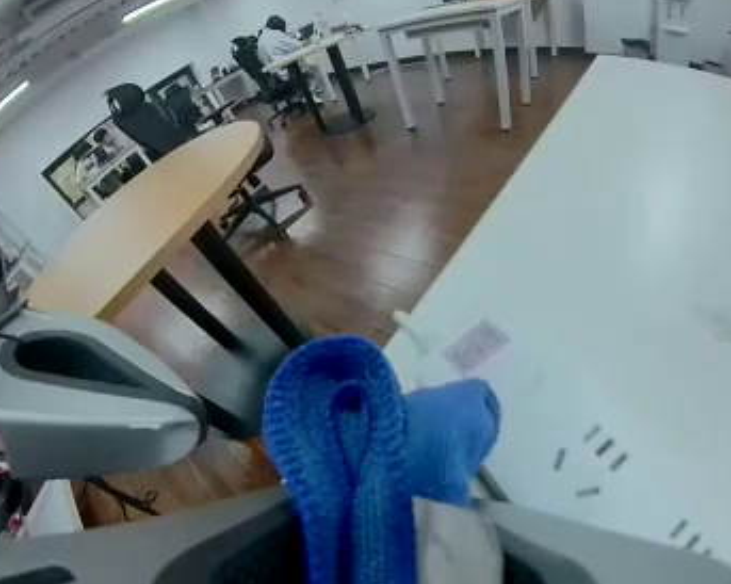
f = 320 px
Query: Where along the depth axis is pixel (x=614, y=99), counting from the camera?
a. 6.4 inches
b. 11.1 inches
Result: b. 11.1 inches
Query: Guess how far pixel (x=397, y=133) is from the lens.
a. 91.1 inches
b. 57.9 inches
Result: a. 91.1 inches
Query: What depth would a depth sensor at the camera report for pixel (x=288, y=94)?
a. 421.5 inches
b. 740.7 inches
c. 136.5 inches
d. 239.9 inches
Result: c. 136.5 inches
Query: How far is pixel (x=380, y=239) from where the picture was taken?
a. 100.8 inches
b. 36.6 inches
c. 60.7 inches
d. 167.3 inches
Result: c. 60.7 inches
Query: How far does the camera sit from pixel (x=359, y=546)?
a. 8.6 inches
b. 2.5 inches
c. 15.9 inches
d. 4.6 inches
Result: b. 2.5 inches
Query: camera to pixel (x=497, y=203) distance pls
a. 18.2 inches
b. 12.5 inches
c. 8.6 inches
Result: c. 8.6 inches
